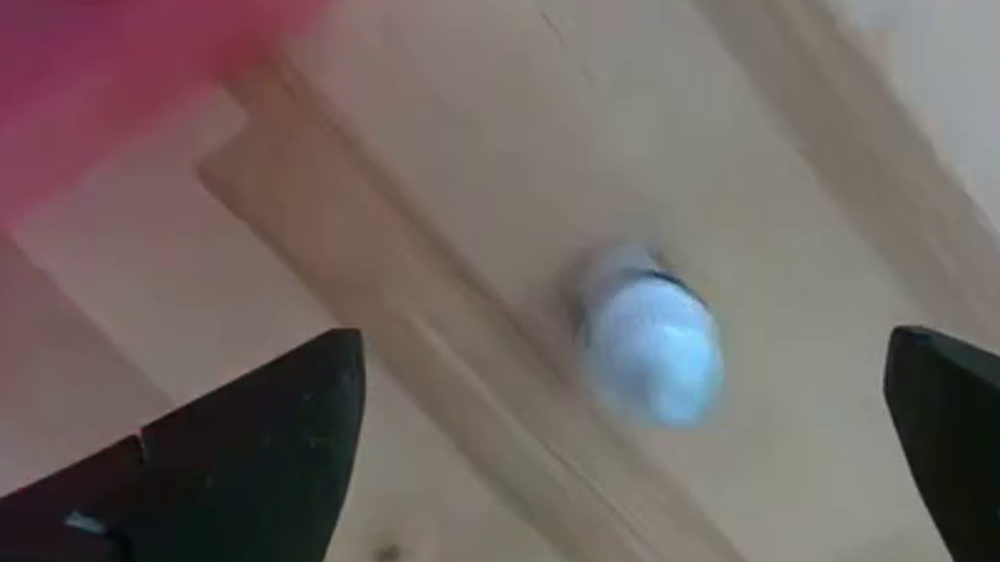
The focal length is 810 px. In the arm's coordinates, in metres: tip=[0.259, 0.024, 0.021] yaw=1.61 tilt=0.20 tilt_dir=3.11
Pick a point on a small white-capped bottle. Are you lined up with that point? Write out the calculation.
Small white-capped bottle: at (650, 329)
Going straight down, the gripper lands at: (651, 378)
Offset right in the image ~ -0.001 m
Offset up in the image ~ 0.008 m
Image right, in the arm's axes = (cos(yaw), sin(yaw)) = (cos(1.61), sin(1.61)) = (-0.039, 0.999)
Image up, in the arm's axes = (-sin(yaw), cos(yaw)) = (-0.999, -0.039)
Move = offset right * image right + offset up * image up = -0.001 * (-0.039, 0.999) + 0.008 * (-0.999, -0.039) = (-0.008, -0.001) m
Target = tip + move = (0.259, 0.024) + (-0.008, -0.001) = (0.251, 0.023) m
Distance to move = sqrt((-0.008)**2 + (-0.001)**2) = 0.008 m
Lined up (within 0.02 m)? 0.008 < 0.02, so yes
